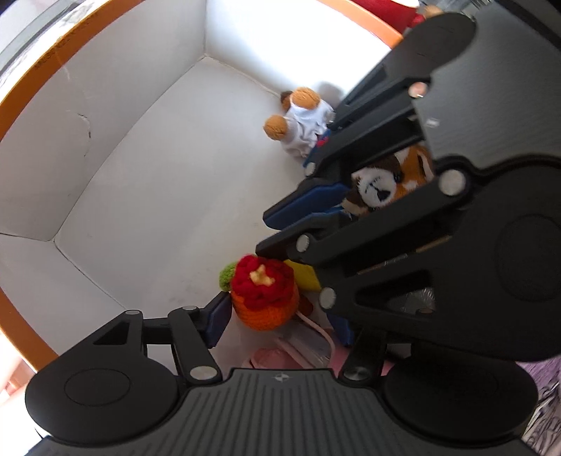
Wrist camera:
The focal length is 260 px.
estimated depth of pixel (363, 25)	10.5 cm.
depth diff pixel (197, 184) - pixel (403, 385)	10.6 cm.
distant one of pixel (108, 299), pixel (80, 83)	Pixel (108, 299).
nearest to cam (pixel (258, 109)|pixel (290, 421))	Pixel (290, 421).
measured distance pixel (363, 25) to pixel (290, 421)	17.0 cm.
